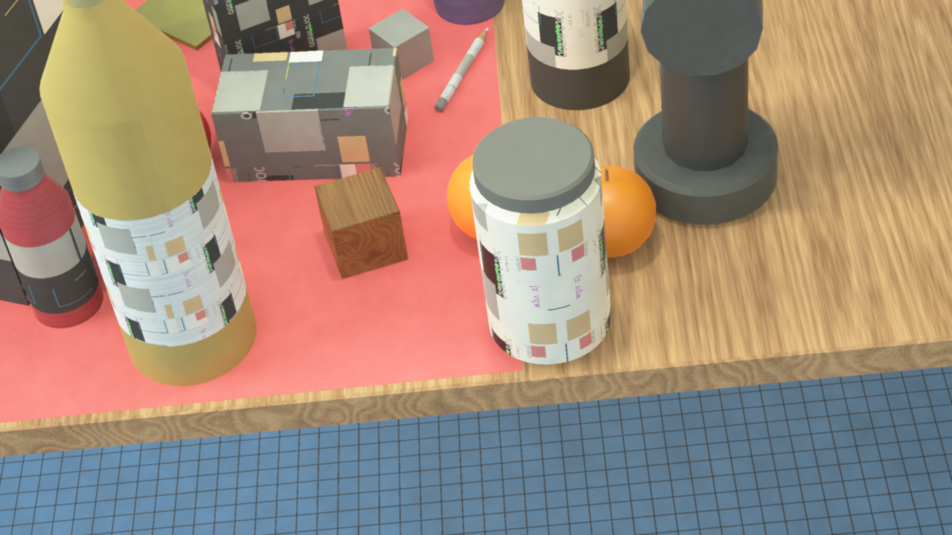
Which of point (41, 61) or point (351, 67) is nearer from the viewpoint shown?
point (41, 61)

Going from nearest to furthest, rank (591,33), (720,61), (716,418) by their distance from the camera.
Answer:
(720,61), (591,33), (716,418)

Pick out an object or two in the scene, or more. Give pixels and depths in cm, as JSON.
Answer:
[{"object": "box", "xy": [311, 114], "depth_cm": 134.7}, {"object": "bottle", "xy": [46, 242], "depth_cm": 125.5}]

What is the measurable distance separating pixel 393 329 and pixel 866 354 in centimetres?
31.3

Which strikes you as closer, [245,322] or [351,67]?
[245,322]

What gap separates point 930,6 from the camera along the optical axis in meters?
1.463

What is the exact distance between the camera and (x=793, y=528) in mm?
1913

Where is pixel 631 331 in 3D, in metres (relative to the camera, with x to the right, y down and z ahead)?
(0.103, 0.043, 1.258)

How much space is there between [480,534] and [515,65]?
0.648m

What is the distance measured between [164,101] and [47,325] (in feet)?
0.897

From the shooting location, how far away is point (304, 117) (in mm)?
1349

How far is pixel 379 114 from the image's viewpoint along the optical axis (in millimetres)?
1343

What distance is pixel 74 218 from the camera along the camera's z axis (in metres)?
1.269

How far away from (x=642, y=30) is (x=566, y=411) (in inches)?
35.24

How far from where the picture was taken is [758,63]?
56.51 inches

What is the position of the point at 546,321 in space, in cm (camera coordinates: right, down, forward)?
(4.5, 3.4, 120.7)

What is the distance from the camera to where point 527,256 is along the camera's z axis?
1.166 m

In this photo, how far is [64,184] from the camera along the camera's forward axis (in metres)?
1.347
